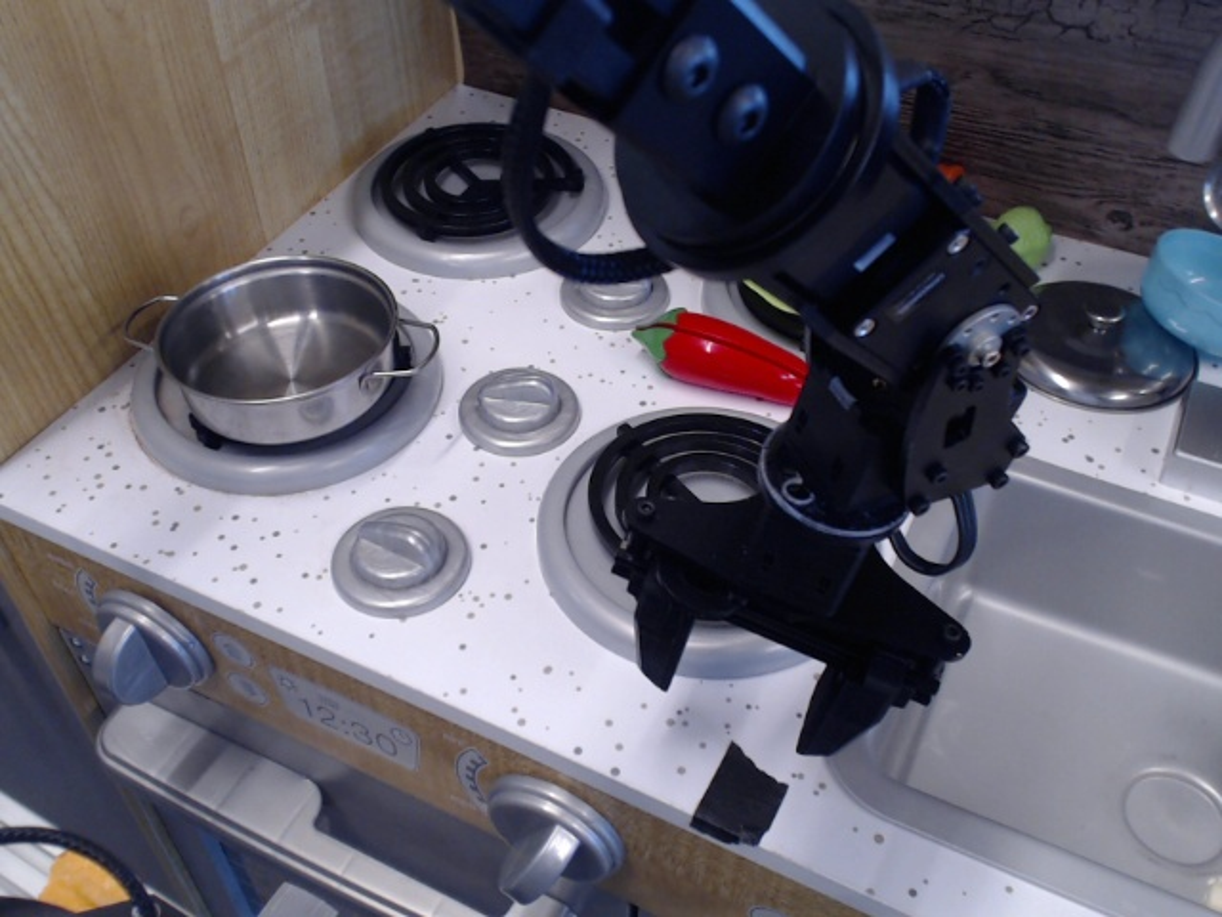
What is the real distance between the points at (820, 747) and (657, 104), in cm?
25.2
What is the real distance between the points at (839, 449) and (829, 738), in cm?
12.0
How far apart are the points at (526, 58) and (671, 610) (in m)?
0.200
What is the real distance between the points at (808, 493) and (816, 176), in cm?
12.7
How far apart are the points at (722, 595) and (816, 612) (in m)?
0.034
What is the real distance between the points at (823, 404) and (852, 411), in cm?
1.1
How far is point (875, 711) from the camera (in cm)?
33.4
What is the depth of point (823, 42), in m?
0.167
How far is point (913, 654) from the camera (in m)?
0.338
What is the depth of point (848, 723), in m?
0.342
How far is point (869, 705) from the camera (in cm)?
33.3
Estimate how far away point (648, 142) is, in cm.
15.9
